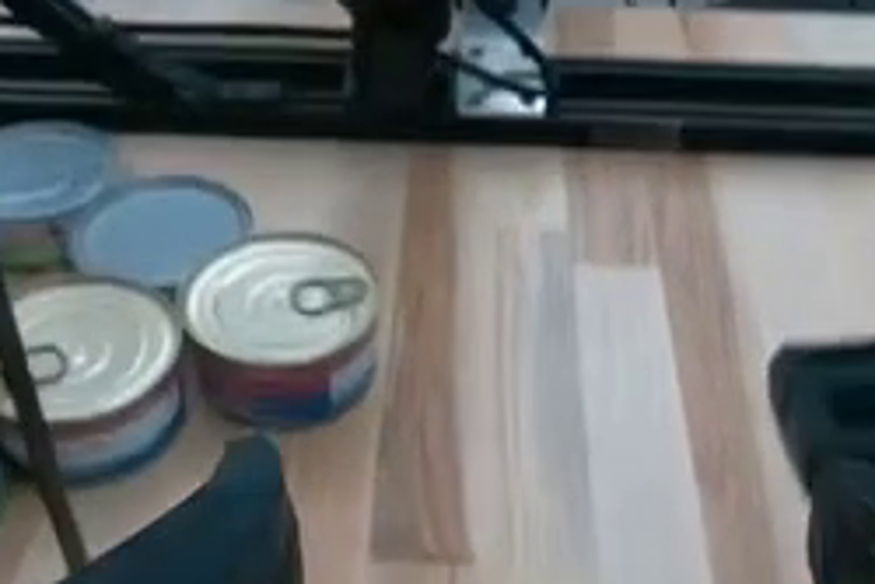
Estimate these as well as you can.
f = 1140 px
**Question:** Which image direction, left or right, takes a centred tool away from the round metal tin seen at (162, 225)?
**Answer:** right

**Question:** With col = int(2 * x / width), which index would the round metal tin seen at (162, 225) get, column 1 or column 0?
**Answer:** column 0

